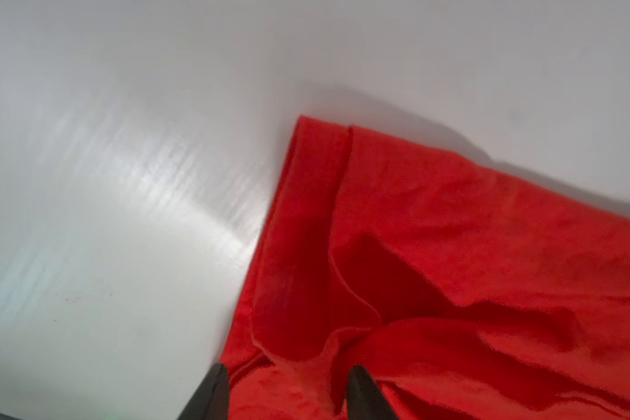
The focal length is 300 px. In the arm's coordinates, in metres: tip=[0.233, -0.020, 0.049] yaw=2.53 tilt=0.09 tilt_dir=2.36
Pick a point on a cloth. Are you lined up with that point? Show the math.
Cloth: at (516, 309)
Going straight down, the gripper lands at: (270, 296)
Error right in the picture ~ 0.113 m
Error up in the picture ~ -0.013 m
Picture right, in the arm's axes = (cos(yaw), sin(yaw)) = (cos(2.53), sin(2.53)) = (-0.819, 0.574)
Picture up, in the arm's axes = (-sin(yaw), cos(yaw)) = (-0.574, -0.819)
Move = error right * picture right + error up * picture up = 0.113 * (-0.819, 0.574) + (-0.013) * (-0.574, -0.819) = (-0.085, 0.076) m
Target = tip + move = (0.233, -0.020) + (-0.085, 0.076) = (0.148, 0.056) m
Length of the move = sqrt((-0.085)**2 + 0.076**2) = 0.114 m
Lined up (within 0.02 m)? 0.114 >= 0.02, so no
